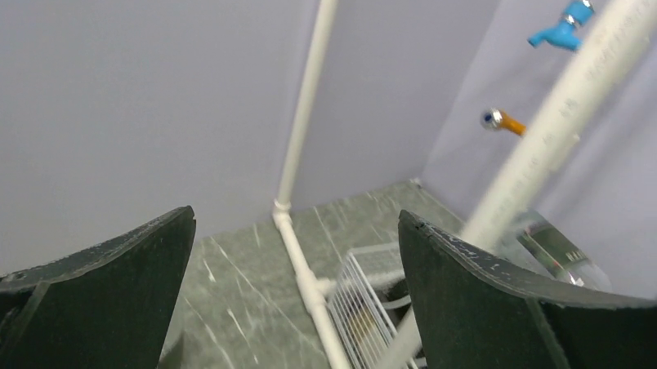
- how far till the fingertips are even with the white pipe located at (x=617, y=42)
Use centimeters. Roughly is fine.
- 9 cm
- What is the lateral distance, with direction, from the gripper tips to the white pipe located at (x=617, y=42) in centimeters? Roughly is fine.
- right: 17 cm
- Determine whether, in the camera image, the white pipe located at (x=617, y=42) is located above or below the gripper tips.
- above
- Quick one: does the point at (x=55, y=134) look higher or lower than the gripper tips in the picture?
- higher
